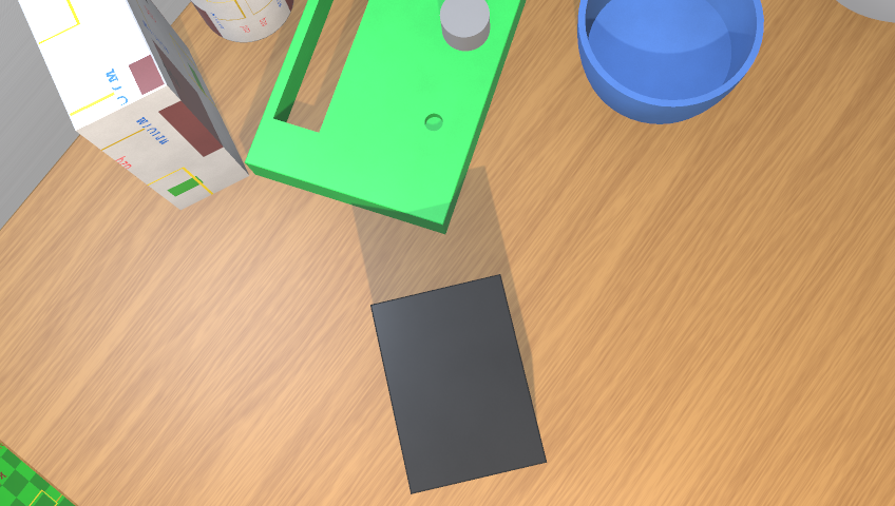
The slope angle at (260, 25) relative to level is 90 degrees.
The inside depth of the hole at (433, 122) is 7 mm.
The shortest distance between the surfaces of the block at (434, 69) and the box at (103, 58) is 4 mm.
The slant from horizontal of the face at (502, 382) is 0 degrees.
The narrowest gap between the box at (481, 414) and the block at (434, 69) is 51 mm.
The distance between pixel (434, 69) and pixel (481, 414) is 235 mm.
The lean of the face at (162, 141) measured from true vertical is 0 degrees.
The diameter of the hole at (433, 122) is 12 mm.
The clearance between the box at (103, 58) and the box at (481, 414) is 140 mm.
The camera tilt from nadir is 12 degrees.
